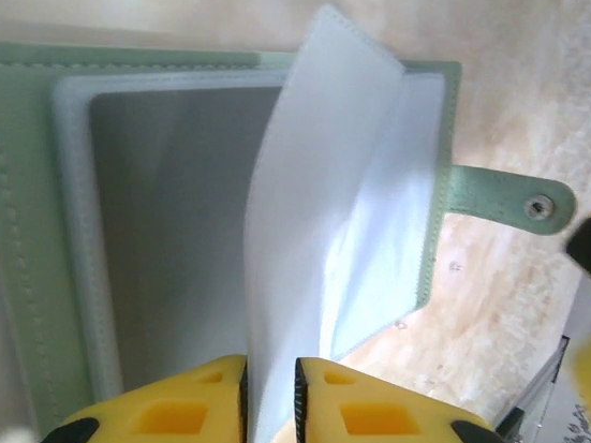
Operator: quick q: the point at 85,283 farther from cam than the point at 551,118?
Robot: no
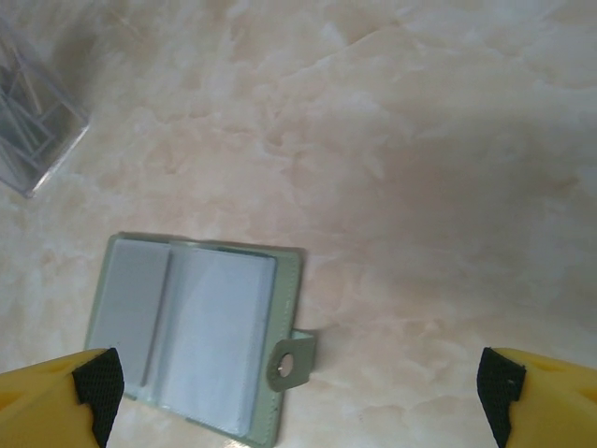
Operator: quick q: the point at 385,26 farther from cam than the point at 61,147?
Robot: no
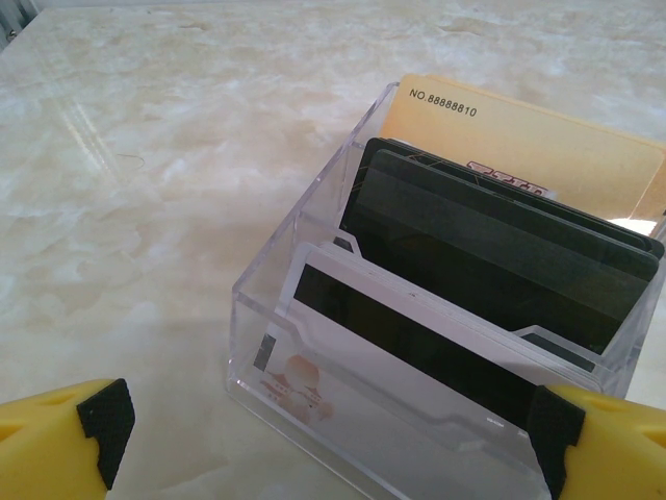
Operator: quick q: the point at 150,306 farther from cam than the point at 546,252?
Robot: yes
